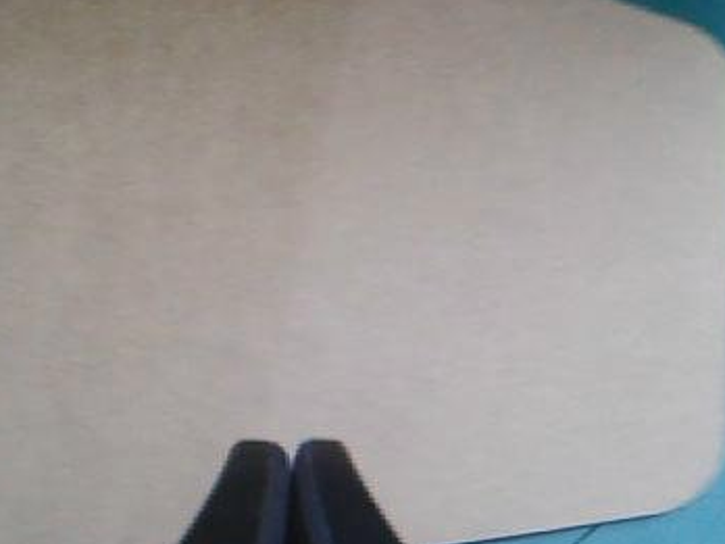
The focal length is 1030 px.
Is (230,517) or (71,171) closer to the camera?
(230,517)

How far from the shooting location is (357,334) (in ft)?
0.76

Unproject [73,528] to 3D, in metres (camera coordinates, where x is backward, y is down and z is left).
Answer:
(-0.217, 0.055, 0.061)

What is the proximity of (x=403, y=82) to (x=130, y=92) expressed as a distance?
6.8cm

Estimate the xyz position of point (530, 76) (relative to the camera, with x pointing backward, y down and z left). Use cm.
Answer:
(-26.0, -4.9, -4.1)

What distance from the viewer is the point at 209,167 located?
24.6cm

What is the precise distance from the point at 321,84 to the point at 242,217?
41mm

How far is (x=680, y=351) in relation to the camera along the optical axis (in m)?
0.23

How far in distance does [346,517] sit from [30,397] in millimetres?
147

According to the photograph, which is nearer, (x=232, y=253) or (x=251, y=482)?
(x=251, y=482)

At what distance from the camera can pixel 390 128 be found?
25.0cm

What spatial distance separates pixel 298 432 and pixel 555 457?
55 millimetres

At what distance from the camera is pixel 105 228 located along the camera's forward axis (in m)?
0.24

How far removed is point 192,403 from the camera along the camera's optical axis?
22.7 centimetres

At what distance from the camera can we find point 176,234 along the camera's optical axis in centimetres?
24.0

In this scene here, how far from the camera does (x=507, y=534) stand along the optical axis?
21.9 centimetres

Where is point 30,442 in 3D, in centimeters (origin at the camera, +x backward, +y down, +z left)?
(-22.3, 3.8, 7.3)

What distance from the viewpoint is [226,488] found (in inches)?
4.09

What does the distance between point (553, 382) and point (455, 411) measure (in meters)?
0.02

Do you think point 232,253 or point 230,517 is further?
point 232,253

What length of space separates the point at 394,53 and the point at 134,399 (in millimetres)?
108
